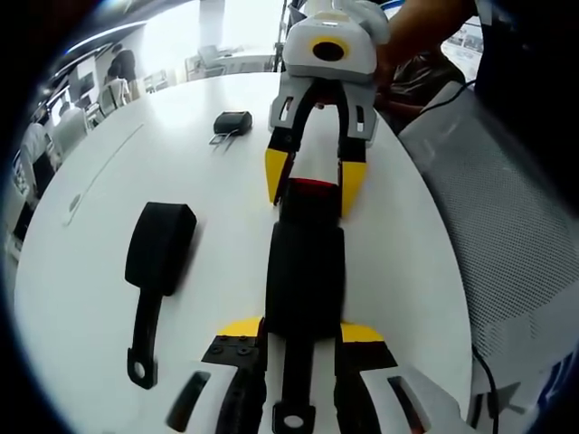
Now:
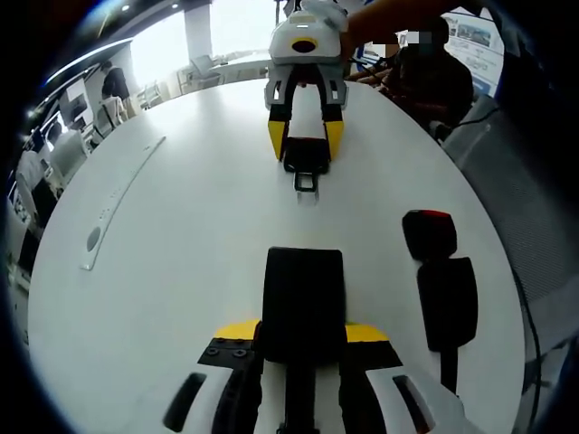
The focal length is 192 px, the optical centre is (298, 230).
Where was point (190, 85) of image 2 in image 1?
[197, 73]
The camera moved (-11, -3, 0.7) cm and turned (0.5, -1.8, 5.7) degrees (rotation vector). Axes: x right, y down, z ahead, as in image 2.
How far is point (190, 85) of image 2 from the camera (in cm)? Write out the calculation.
Same point in image 1: (197, 73)
Lens distortion: too large to triangulate
Estimated depth ~ 260.4 cm
